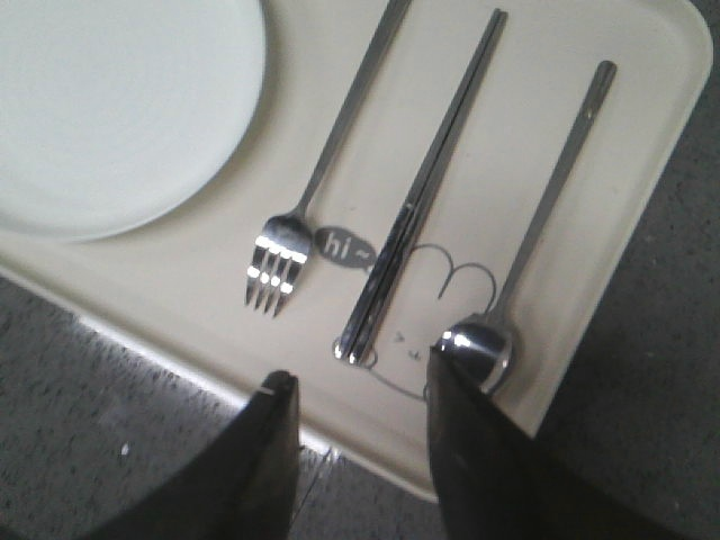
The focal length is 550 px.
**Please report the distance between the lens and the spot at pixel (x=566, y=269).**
261 mm.

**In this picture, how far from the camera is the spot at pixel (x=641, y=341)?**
257 mm.

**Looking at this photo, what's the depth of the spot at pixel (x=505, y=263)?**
262 mm.

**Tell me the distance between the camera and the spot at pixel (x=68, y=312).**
268 mm.

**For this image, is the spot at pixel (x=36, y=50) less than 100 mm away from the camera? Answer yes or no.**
No.

